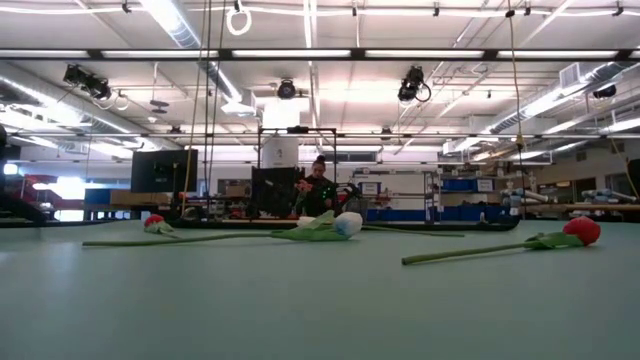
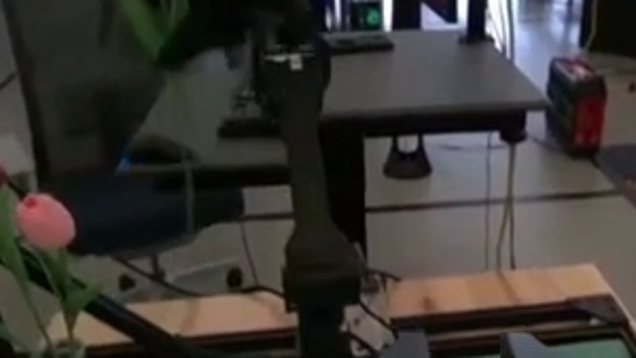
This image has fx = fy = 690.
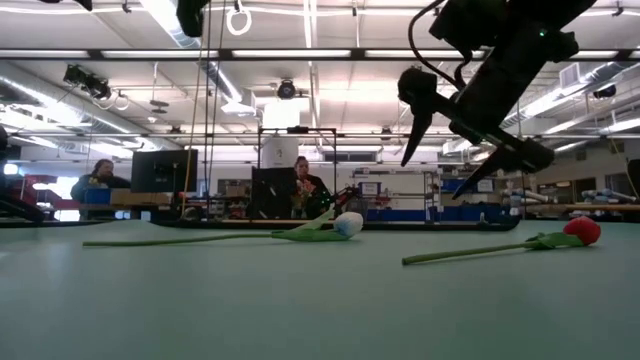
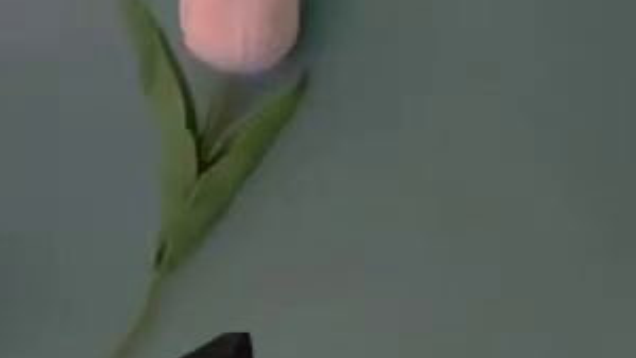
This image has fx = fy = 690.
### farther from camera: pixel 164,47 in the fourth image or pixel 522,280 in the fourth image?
pixel 164,47 in the fourth image

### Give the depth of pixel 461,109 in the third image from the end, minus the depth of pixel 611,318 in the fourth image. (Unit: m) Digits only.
1.0

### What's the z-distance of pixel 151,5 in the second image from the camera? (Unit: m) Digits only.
0.6

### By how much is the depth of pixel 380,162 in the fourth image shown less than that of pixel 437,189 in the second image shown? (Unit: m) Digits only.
2.9

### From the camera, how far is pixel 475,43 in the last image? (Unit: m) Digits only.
0.2

